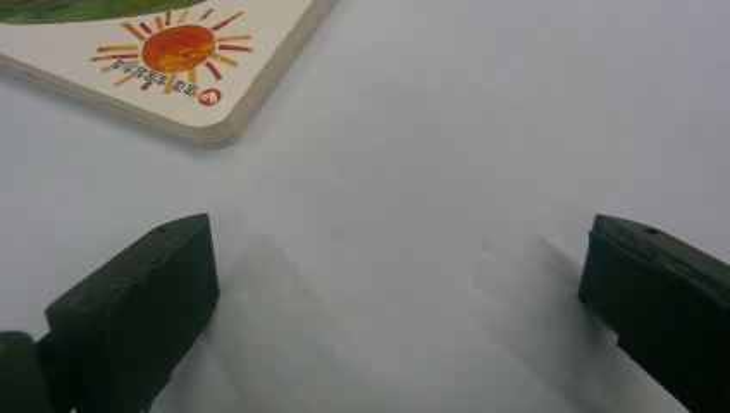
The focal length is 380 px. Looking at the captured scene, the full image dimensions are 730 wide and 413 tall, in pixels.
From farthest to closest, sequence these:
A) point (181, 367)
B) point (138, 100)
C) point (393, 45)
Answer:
1. point (393, 45)
2. point (138, 100)
3. point (181, 367)

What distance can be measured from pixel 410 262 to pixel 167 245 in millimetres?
59

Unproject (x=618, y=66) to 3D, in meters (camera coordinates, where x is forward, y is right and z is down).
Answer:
(0.134, 0.092, -0.050)

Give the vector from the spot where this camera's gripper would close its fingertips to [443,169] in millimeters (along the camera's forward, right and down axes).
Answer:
(1, 15, -18)

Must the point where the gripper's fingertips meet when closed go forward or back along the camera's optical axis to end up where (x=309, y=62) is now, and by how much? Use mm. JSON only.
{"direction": "forward", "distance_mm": 21}

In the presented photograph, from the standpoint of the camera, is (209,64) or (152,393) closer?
(152,393)

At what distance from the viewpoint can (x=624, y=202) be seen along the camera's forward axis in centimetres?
10.9

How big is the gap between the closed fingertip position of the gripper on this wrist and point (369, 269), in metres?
0.018

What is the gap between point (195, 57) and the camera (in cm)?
12.4

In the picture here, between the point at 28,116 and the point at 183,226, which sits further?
the point at 28,116

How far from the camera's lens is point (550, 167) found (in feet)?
0.376

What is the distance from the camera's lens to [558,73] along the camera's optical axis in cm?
13.2

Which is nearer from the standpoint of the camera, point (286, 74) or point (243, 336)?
point (243, 336)

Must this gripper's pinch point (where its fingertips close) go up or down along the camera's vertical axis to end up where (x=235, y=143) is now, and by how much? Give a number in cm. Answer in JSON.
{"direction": "up", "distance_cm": 2.6}

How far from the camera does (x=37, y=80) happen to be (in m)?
0.129

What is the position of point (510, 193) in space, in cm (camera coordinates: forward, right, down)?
(11.0, 4.3, -0.4)

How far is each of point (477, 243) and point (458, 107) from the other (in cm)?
4.8

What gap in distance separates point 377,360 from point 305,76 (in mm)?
95

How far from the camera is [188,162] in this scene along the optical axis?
11.5 centimetres

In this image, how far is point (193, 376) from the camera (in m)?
0.088

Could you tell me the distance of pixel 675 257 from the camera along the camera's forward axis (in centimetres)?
6.5

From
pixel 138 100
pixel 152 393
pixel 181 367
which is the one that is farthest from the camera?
pixel 138 100

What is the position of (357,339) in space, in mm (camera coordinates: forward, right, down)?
(92, -2, 33)

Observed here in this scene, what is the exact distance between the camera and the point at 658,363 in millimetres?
67

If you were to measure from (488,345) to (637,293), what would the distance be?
0.035m

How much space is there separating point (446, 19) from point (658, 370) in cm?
13.0

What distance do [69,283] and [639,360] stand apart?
13.3 centimetres
